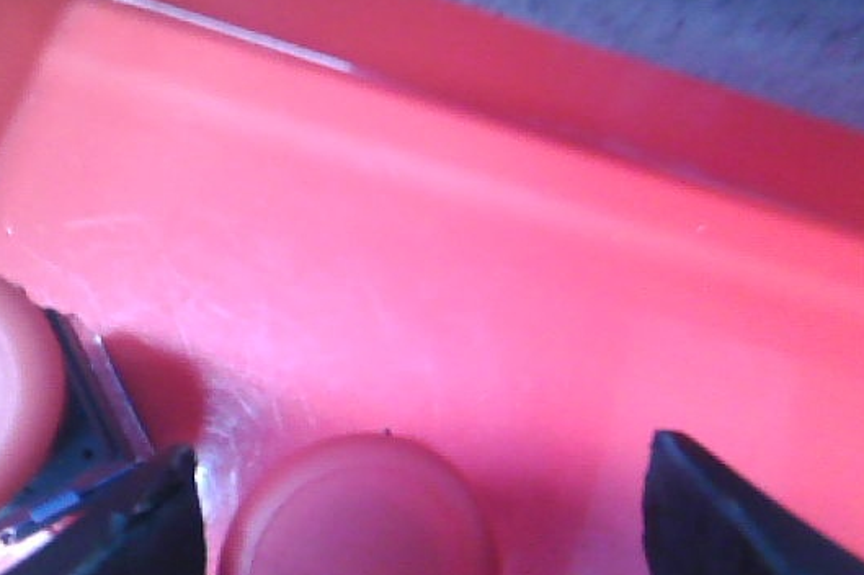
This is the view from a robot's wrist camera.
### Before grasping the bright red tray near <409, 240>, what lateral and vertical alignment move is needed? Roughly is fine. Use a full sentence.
To center the bright red tray near <409, 240> on the tool axis, the gripper moves 6 mm to the left and 11 mm up.

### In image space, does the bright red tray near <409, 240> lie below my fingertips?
No.

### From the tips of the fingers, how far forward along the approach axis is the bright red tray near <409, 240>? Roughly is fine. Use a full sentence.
The approach-axis offset between the TCP and the bright red tray near <409, 240> is 90 mm.

